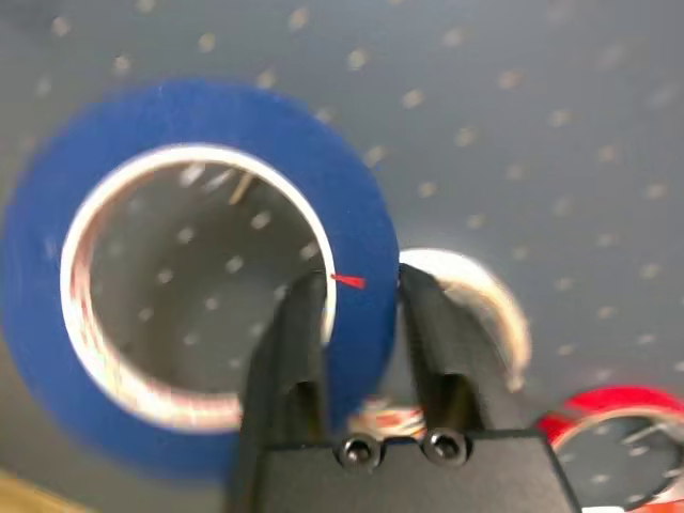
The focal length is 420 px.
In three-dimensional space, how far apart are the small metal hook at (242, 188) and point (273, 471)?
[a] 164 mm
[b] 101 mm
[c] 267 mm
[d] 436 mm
a
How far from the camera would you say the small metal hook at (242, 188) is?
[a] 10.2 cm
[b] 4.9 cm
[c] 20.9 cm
c
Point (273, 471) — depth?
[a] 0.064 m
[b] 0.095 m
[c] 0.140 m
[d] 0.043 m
a
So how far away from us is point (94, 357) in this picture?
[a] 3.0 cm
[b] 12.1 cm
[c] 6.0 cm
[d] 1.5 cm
b
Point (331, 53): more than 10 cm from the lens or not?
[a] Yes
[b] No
a
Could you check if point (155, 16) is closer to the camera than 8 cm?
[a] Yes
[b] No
b
